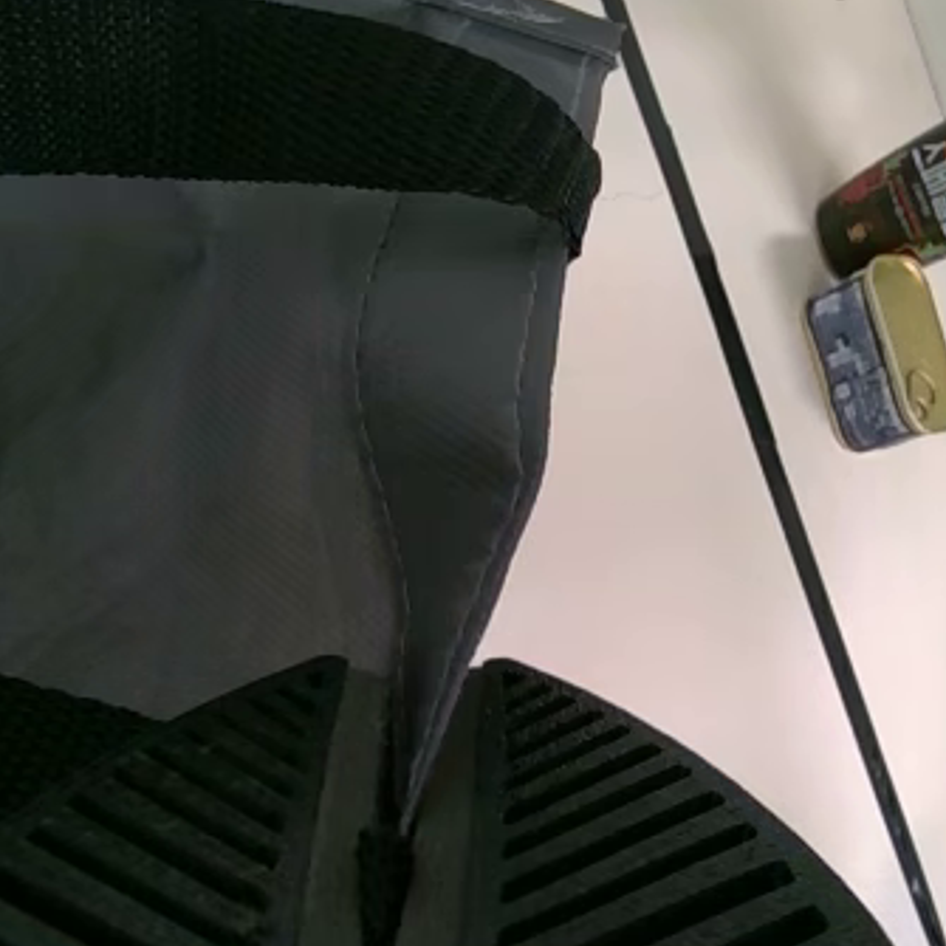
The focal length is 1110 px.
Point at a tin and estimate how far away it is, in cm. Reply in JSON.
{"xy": [871, 326], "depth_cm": 58.2}
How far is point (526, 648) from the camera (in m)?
0.462
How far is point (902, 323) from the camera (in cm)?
58.3
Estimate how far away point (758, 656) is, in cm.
54.4
